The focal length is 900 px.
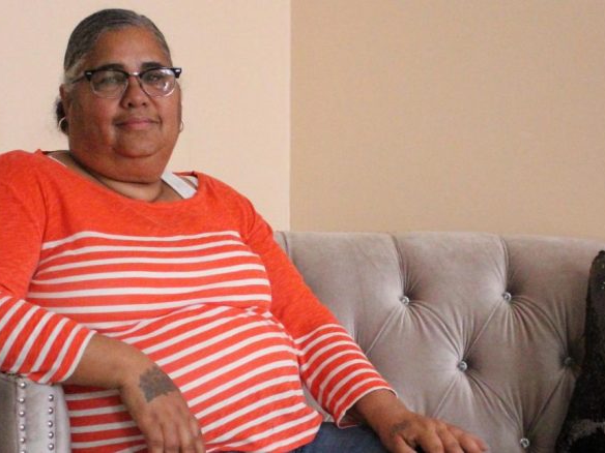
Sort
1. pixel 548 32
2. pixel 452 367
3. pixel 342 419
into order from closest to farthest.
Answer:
pixel 342 419
pixel 452 367
pixel 548 32

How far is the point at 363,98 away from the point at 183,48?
53 centimetres

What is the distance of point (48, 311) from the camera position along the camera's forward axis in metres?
1.16

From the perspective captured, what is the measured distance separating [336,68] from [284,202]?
16.2 inches

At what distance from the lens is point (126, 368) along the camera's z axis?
3.78ft

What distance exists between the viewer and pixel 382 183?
2.47m

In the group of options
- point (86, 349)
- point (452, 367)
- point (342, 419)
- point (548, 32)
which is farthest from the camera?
point (548, 32)

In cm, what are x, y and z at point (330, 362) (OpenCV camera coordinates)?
(5, 22, 144)

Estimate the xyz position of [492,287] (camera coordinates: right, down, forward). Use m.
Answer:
(0.38, 0.12, 1.79)

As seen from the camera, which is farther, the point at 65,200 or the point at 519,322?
the point at 519,322

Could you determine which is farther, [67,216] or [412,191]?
[412,191]

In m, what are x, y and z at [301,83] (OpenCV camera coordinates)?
(0.00, -0.41, 2.60)

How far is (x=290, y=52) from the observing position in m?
2.62

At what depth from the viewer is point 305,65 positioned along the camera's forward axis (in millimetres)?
2590

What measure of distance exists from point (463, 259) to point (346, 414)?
51 cm

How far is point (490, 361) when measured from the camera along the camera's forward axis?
1729 mm

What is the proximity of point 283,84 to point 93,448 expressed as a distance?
1.57m

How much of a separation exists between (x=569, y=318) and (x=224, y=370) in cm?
76

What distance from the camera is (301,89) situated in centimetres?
260

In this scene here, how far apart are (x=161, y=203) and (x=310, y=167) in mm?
1172

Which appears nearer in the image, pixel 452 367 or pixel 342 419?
pixel 342 419

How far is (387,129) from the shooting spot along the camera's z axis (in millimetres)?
2448

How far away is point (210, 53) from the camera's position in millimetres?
2341
